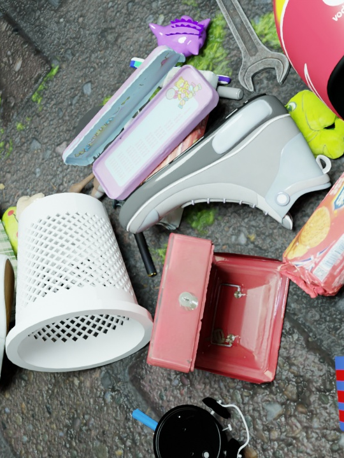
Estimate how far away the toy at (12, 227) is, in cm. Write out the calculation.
Opposite edges: (41, 192), (13, 251)
Physical span ≈ 11.0 cm
Span in pixels = √((41 − 13)² + (251 − 192)²) = 65 px
Focal length ≈ 580 px
Distance from the camera = focal length × physical span ÷ span in pixels = 580 × 11.0 ÷ 65 = 98.2 cm
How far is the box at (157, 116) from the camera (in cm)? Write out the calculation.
Opposite edges: (205, 76), (95, 195)
Physical span ≈ 22.0 cm
Span in pixels = √((205 − 95)² + (195 − 76)²) = 162 px
Distance from the camera = focal length × physical span ÷ span in pixels = 580 × 22.0 ÷ 162 = 78.8 cm
